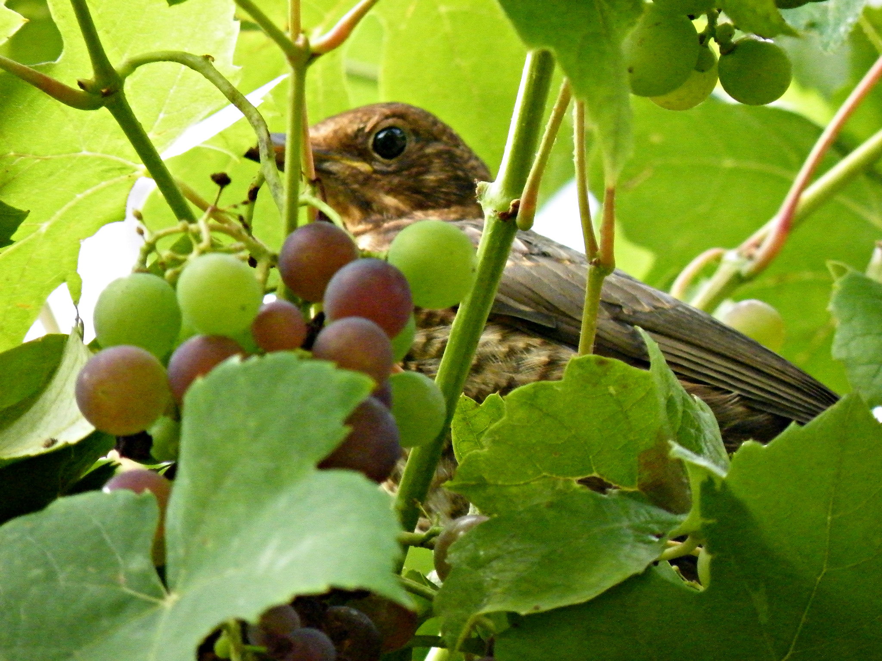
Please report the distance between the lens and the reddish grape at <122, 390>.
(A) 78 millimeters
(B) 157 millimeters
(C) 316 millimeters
C
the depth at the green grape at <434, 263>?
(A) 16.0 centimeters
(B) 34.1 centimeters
B
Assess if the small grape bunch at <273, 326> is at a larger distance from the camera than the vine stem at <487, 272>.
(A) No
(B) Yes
A
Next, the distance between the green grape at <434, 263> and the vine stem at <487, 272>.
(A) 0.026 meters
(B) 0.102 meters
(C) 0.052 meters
C
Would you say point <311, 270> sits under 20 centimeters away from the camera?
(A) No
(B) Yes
A
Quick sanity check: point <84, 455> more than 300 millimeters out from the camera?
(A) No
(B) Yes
B
